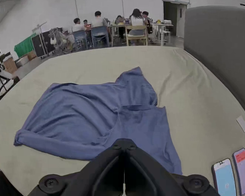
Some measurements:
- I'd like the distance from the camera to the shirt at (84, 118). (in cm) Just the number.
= 38.0
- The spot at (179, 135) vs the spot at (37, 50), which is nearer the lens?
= spot at (179, 135)
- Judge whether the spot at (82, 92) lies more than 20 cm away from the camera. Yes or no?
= yes
